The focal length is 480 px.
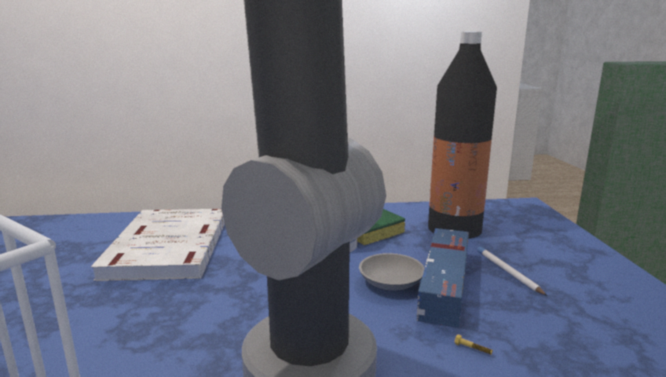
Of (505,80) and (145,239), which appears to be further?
(505,80)

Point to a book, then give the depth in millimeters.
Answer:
(162,246), 693 millimeters

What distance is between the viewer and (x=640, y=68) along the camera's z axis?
1.55 metres

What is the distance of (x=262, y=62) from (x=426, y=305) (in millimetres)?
330

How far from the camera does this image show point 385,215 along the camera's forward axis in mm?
791

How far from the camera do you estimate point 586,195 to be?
1770 mm

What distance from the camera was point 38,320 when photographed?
21.89 inches

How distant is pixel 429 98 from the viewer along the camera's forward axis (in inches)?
40.14

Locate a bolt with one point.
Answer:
(472, 345)

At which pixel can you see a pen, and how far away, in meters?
(511, 271), 0.650 meters

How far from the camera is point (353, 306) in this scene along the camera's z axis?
581 mm

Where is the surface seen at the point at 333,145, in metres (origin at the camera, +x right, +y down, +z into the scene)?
(0.000, -0.033, 0.376)

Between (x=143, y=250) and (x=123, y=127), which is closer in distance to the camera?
(x=143, y=250)

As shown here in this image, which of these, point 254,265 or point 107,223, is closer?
point 254,265

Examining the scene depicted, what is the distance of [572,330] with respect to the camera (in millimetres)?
536

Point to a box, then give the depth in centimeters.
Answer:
(443, 279), 56.5 centimeters

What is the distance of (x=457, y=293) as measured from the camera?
535 millimetres

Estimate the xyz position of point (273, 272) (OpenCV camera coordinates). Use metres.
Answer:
(-0.047, 0.067, 0.387)

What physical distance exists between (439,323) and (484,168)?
0.948 ft

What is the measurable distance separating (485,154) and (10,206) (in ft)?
3.10

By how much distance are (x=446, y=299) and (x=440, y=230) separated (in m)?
0.18
